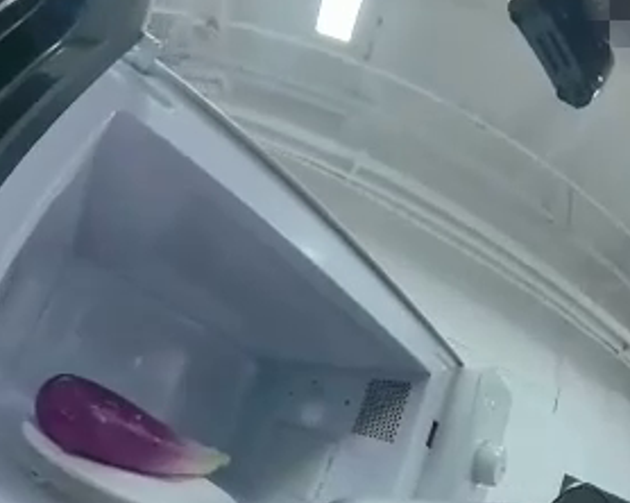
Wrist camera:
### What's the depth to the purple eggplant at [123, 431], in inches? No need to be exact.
The z-distance from the camera to the purple eggplant at [123, 431] is 7in.

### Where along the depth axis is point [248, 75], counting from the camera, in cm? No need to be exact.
Point [248, 75] is at a depth of 273cm.

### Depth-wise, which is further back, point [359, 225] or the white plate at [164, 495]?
Out of point [359, 225] and the white plate at [164, 495], the one further from the camera is point [359, 225].

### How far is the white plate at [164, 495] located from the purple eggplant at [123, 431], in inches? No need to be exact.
The distance of the white plate at [164, 495] from the purple eggplant at [123, 431] is about 2in.

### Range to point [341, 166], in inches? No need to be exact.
Along the camera's viewing axis, point [341, 166] is 102in out.

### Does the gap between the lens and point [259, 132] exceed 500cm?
no

